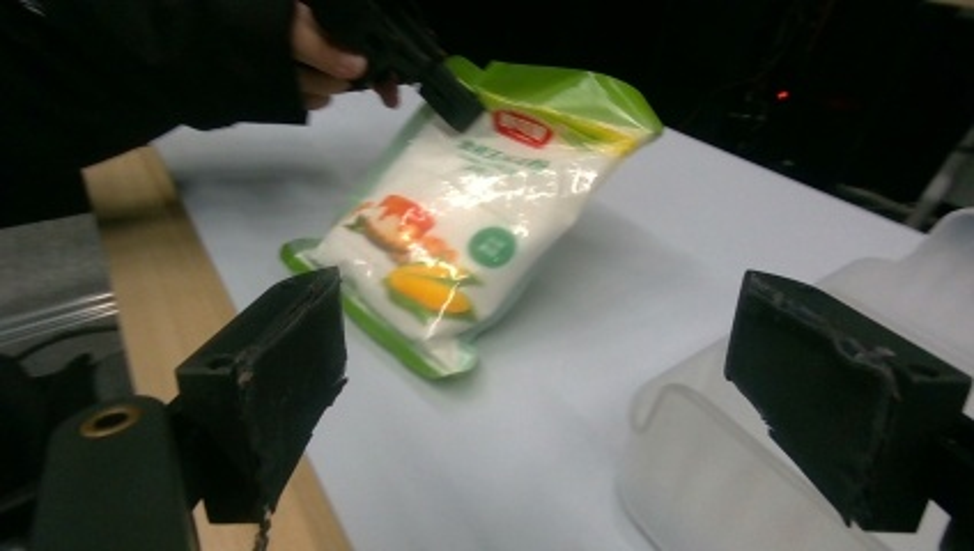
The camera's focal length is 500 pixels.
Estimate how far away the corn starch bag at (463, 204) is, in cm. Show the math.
True size ≈ 19.6 cm
Edge pixels: (361, 325), (578, 72)
Size in pixels = √((578 - 361)² + (325 - 72)²) = 333 px
Depth = focal length × true size / size in pixels = 500 × 19.6 / 333 = 29.4 cm
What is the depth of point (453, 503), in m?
0.21
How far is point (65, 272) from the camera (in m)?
1.29
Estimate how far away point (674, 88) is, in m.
1.90
